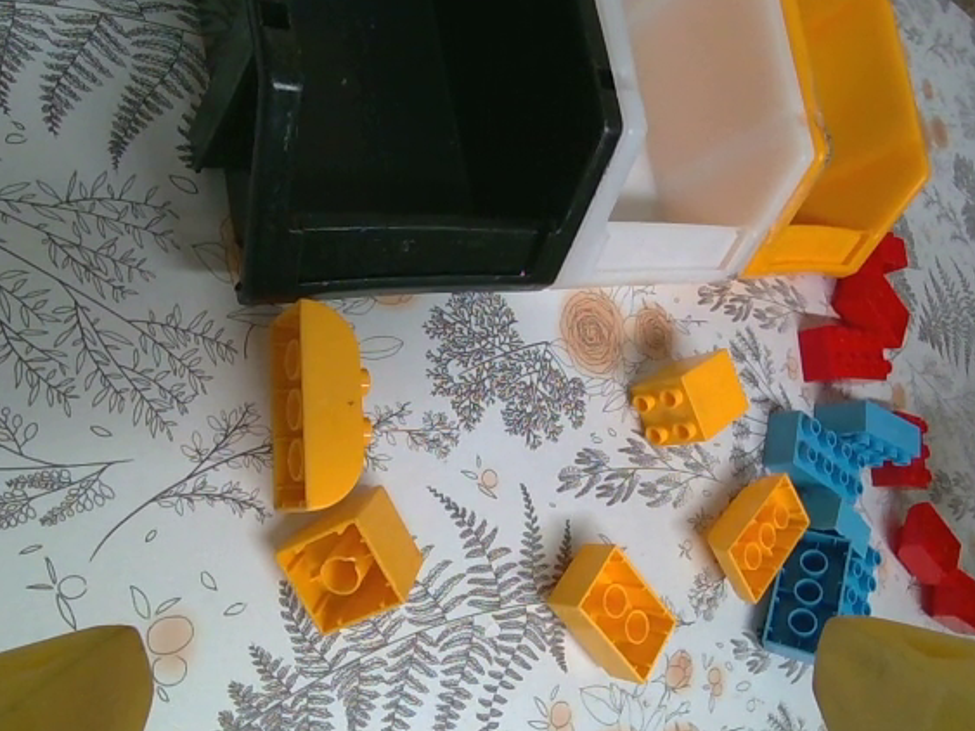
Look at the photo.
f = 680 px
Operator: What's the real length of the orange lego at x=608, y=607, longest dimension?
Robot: Probably 5.2 cm.
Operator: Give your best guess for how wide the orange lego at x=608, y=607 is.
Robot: Approximately 3.7 cm.
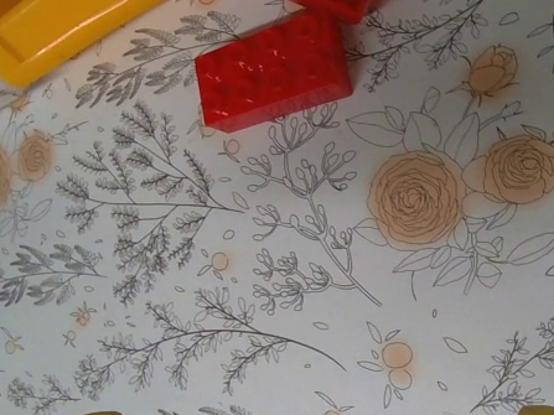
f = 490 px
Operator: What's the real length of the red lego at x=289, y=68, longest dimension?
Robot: Probably 6.5 cm.
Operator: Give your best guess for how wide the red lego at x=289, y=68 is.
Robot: Approximately 3.4 cm.
